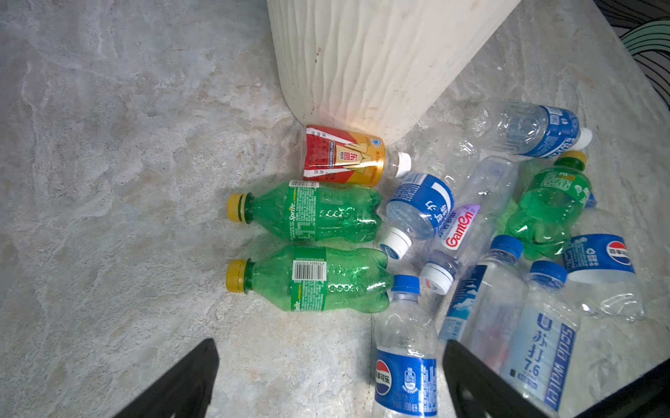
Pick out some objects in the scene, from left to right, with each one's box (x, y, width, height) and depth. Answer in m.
- green plastic bottle: [226, 246, 167, 67]; 0.212 m
- green plastic bottle: [228, 180, 154, 63]; 0.232 m
- white trash can: [268, 0, 251, 143]; 0.196 m
- clear plastic bottle: [300, 125, 112, 62]; 0.252 m
- clear plastic bottle: [372, 275, 66, 143]; 0.220 m
- clear plastic bottle: [379, 140, 100, 119]; 0.245 m
- clear plastic bottle: [419, 156, 99, 139]; 0.249 m
- clear plastic bottle: [438, 235, 91, 138]; 0.237 m
- clear plastic bottle: [468, 98, 125, 60]; 0.336 m
- clear plastic bottle: [500, 260, 81, 157]; 0.226 m
- green plastic bottle: [506, 151, 86, 110]; 0.282 m

